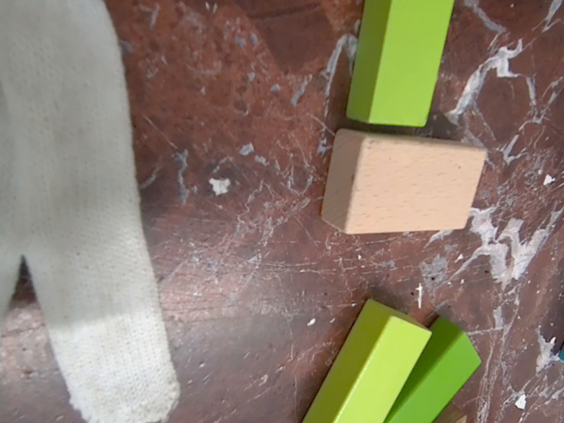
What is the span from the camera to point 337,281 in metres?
0.17

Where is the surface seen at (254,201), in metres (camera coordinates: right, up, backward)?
(-0.009, 0.002, -0.138)

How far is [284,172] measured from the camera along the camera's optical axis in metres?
0.14

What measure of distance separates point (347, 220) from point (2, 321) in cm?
10.0

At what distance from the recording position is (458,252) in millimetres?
200

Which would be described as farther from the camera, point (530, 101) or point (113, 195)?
point (530, 101)

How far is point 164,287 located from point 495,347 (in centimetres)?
19.8

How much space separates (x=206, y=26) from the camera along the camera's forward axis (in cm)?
11.6

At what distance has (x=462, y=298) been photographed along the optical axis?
213 millimetres

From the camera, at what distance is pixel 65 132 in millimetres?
97

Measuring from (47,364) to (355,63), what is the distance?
12.2 cm

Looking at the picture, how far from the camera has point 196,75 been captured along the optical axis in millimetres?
118

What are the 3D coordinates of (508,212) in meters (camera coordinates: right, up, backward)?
(0.105, -0.002, -0.210)

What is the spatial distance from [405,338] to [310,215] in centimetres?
6.5

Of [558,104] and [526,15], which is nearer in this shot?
[526,15]

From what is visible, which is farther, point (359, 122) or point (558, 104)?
point (558, 104)

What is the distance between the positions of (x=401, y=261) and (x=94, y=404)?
12.4cm

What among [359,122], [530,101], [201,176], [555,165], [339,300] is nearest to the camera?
[201,176]

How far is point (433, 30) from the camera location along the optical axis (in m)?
0.14

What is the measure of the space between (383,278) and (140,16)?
12.5cm

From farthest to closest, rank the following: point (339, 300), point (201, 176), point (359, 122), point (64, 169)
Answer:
point (339, 300) > point (359, 122) > point (201, 176) > point (64, 169)

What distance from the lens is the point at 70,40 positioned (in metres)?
0.10

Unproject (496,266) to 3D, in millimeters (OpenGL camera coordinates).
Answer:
(105, -26, -219)
